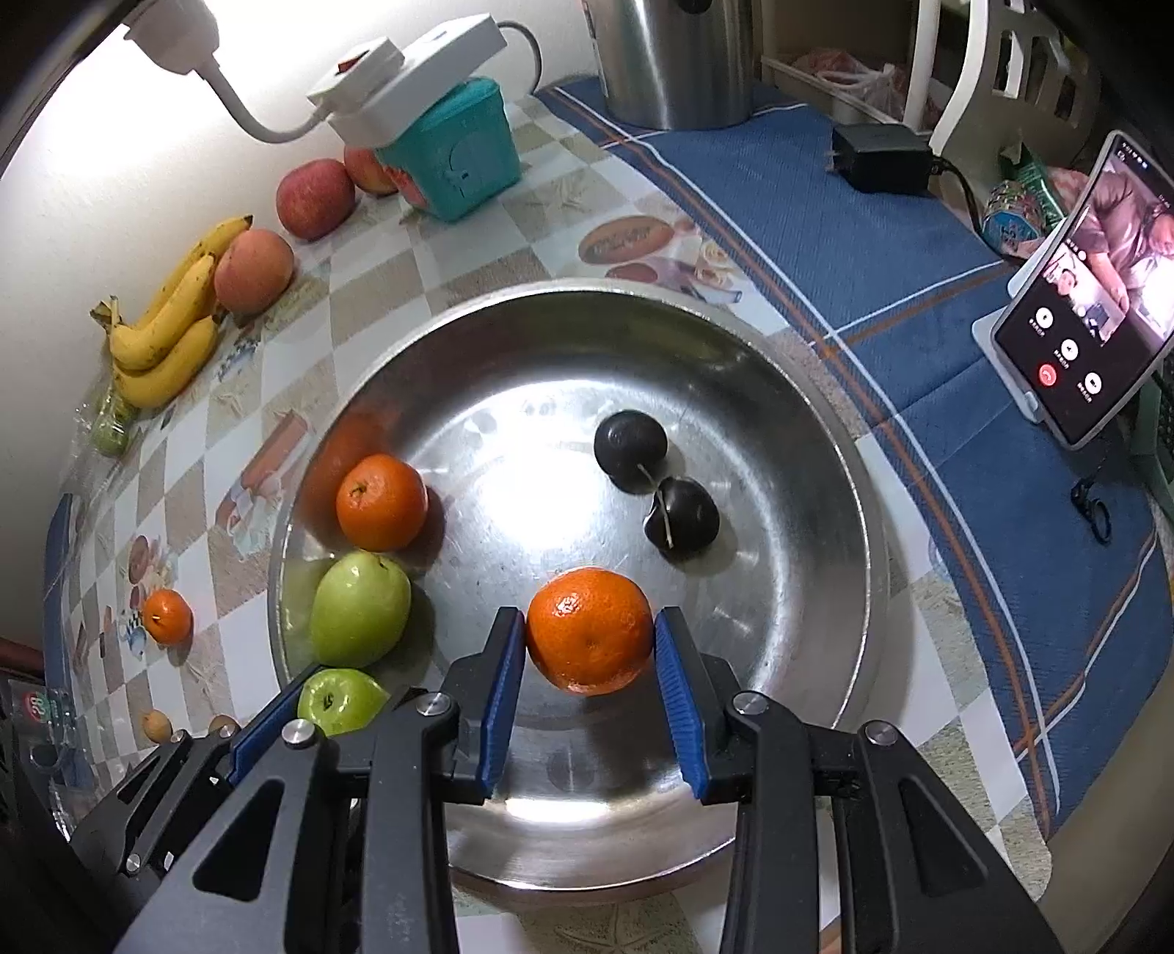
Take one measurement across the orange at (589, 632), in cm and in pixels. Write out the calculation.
Actual span ≈ 3.6 cm
Edges: (589, 567), (589, 694)
Span in pixels = 694 − 567 = 127 px
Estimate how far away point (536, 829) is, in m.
0.14
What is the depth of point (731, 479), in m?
0.17
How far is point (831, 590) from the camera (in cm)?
13.1
